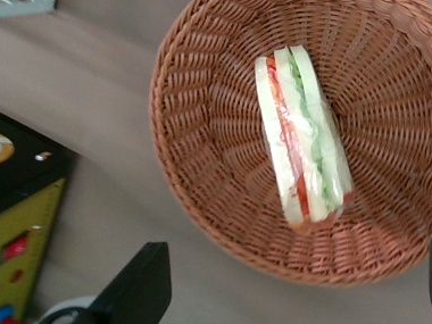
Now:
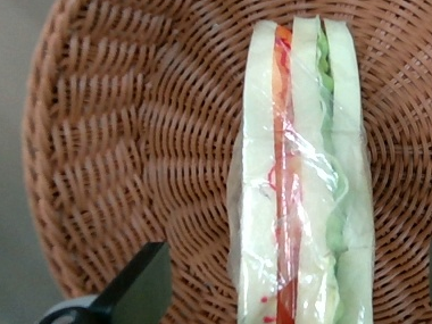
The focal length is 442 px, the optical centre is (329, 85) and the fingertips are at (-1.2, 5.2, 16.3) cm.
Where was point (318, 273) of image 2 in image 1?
[311, 171]
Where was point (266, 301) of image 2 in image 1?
[291, 188]
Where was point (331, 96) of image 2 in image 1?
[302, 88]
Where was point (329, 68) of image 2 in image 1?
[299, 73]
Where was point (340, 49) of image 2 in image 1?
[302, 61]
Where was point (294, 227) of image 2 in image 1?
[296, 155]
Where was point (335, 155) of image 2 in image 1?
[310, 117]
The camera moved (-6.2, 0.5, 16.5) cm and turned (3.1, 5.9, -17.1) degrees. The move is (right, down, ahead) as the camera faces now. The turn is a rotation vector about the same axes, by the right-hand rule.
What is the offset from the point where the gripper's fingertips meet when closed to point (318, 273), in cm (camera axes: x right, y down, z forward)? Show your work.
Match in image 1: (311, 171)
Lens distortion: small
Without the rotation = (311, 171) rotated by (-3.1, -5.9, 17.1) degrees = (236, 181)
Parallax in y = 181 − 273 = -92 px
Pixels from centre = 181 − 85 = 96 px
Depth = (focal length × move down − pixels from centre × move ahead) / parallax = (442 × 0.5 − 96 × 16.5) / (-92) = (221 − 1584) / (-92) = -1363 / (-92) = 14.8 cm
Right of the camera = (x − centre x) × depth / focal length = (318 − 329) × 14.8 / 442 = -0.4 cm
Down from the camera = (y − centre y) × depth / focal length = (273 − 85) × 14.8 / 442 = 6.3 cm
Offset = (right, down, depth) − fingertips = (-0.4, 6.3, 14.8) − (-1.2, 5.2, 16.3) = (0.8, 1.1, -1.5) cm
Is that point where the fingertips would close? yes
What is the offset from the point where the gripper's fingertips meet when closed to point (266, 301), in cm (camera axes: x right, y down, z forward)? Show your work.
Match in image 1: (291, 188)
Lens distortion: small
Without the rotation = (291, 188) rotated by (-3.1, -5.9, 17.1) degrees = (211, 192)
Parallax in y = 192 − 301 = -109 px
Pixels from centre = 192 − 85 = 107 px
Depth = (focal length × move down − pixels from centre × move ahead) / parallax = (442 × 0.5 − 107 × 16.5) / (-109) = (221 − 1765.5) / (-109) = -1544.5 / (-109) = 14.2 cm
Right of the camera = (x − centre x) × depth / focal length = (266 − 329) × 14.2 / 442 = -2.0 cm
Down from the camera = (y − centre y) × depth / focal length = (301 − 85) × 14.2 / 442 = 6.9 cm
Offset = (right, down, depth) − fingertips = (-2.0, 6.9, 14.2) − (-1.2, 5.2, 16.3) = (-0.8, 1.7, -2.1) cm
Is that point where the fingertips would close? maybe
